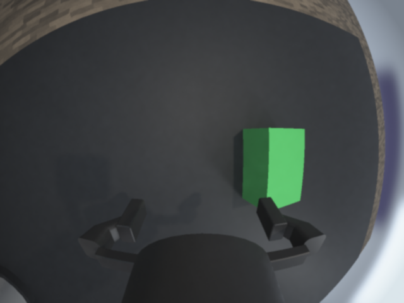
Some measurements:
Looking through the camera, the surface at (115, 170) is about 0.145 metres away.
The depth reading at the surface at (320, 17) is 1.252 metres.
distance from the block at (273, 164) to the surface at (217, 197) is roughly 0.070 metres
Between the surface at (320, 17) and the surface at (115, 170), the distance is 2.485 metres.
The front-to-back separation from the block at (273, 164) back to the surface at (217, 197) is 0.034 metres.
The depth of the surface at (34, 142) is 0.113 metres.
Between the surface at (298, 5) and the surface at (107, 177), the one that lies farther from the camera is the surface at (298, 5).
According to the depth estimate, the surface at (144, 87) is 0.146 metres from the camera.
